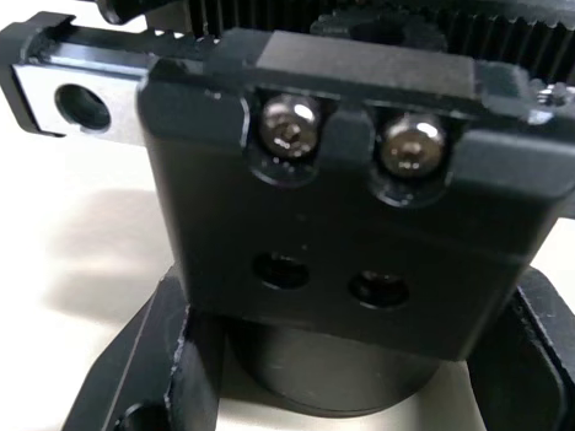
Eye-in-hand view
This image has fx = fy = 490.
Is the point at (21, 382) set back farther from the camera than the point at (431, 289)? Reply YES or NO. YES.
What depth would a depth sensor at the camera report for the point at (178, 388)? 2.4 in.
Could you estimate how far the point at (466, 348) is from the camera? 2.1 in.
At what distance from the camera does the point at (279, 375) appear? 3.0 in.
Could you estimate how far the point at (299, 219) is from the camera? 2.0 in.
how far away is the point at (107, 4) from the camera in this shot 2.3 in.
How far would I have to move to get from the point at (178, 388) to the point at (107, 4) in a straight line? 1.9 in.
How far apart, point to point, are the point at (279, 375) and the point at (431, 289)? 1.3 in.
